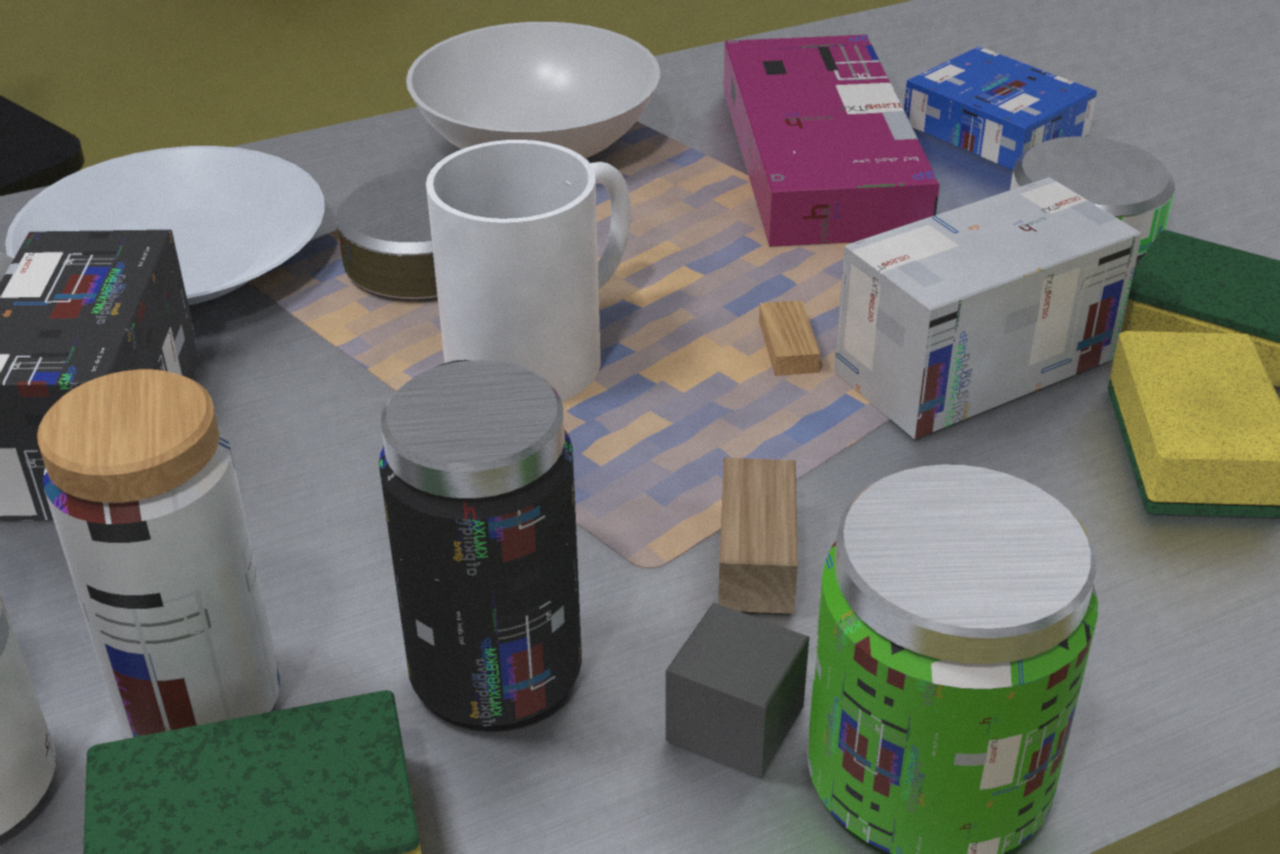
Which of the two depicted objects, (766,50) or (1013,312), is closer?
(1013,312)

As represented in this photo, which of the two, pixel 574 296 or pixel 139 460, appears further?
pixel 574 296

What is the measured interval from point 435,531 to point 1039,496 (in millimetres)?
199

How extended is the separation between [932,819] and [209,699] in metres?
0.253

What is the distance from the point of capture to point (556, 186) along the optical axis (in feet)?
2.423

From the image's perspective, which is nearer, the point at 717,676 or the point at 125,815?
the point at 125,815

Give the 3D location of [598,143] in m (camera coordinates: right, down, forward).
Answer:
(-0.024, -0.161, 0.888)

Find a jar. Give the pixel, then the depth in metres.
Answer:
(949, 659), 0.472 metres

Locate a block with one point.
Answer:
[789, 338]

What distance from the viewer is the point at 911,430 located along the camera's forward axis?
71.3 cm

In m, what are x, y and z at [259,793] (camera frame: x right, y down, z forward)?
(-0.125, 0.120, 0.513)

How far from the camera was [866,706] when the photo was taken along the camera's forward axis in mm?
497

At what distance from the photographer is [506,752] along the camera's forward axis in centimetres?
57.2

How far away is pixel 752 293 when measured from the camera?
81.2 cm

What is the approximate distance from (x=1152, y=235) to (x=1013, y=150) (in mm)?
112

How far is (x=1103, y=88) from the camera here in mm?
999

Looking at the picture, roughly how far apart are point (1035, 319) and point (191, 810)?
42.1 cm

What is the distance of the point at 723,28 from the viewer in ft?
9.419

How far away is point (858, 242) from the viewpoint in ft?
2.340
